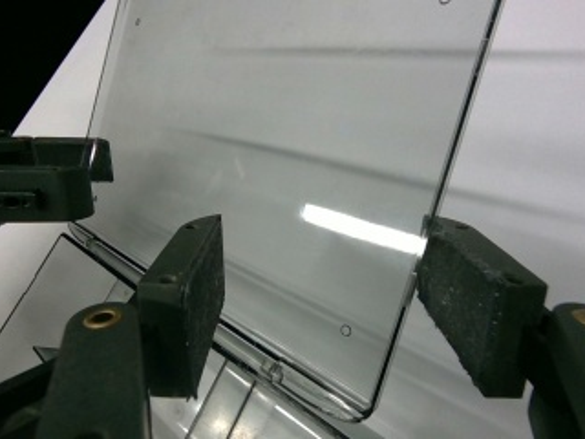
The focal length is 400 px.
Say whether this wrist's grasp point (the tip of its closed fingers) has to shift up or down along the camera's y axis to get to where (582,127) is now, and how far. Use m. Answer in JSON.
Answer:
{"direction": "up", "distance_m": 0.040}

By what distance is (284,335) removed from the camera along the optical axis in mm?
168

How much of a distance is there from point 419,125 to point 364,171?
0.03m

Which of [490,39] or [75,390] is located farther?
[490,39]

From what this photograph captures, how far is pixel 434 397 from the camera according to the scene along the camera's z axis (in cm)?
13.1

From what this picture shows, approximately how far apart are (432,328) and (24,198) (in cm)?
16.6

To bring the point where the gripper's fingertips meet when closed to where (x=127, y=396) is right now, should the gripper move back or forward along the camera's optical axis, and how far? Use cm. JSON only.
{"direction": "back", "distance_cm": 6.4}

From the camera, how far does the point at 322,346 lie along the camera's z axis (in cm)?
15.8

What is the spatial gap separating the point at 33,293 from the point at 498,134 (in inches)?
8.97

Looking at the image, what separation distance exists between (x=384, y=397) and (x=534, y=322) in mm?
88

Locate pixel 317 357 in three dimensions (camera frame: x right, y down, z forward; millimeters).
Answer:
(10, 55, 157)

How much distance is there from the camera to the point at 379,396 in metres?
0.14

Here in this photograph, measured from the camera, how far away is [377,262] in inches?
6.29

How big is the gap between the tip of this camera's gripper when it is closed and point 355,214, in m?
0.06

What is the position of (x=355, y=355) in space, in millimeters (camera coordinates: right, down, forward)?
(24, 51, 150)

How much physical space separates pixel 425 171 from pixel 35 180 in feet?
0.52

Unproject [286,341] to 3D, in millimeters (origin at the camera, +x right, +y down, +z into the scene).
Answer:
(-3, 51, 167)

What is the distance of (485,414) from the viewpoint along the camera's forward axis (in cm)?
12.3

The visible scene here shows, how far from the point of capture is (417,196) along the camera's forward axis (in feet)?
0.52

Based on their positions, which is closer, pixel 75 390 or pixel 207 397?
pixel 75 390

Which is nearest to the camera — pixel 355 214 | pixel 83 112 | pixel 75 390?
pixel 75 390

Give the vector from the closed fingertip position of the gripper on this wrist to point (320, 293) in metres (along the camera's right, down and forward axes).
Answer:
(0.004, 0.025, 0.055)

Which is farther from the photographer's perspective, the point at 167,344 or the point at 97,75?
the point at 97,75

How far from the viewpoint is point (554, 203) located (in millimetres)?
138

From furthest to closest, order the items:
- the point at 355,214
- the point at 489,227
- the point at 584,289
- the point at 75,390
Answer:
the point at 355,214 > the point at 489,227 > the point at 584,289 > the point at 75,390

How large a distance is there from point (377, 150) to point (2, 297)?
0.30 meters

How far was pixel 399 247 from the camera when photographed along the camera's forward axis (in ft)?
0.52
